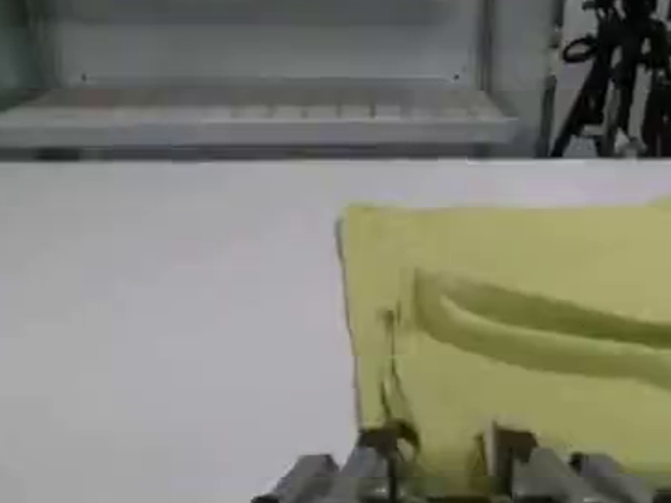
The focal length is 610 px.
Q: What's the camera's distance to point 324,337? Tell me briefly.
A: The z-distance from the camera to point 324,337 is 12.1 inches.
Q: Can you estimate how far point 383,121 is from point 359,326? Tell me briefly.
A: Taking depth into account, point 359,326 and point 383,121 are 29.1 inches apart.
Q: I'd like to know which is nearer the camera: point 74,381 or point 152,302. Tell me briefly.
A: Of point 74,381 and point 152,302, the one in front from the camera's view is point 74,381.
